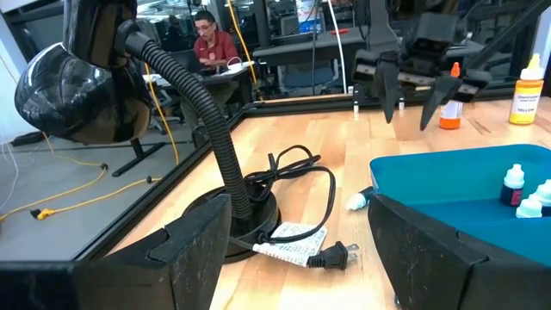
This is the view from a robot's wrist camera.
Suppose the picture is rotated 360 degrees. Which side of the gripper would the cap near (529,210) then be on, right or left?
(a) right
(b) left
(a) right
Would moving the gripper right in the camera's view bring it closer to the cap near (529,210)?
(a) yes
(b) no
(a) yes
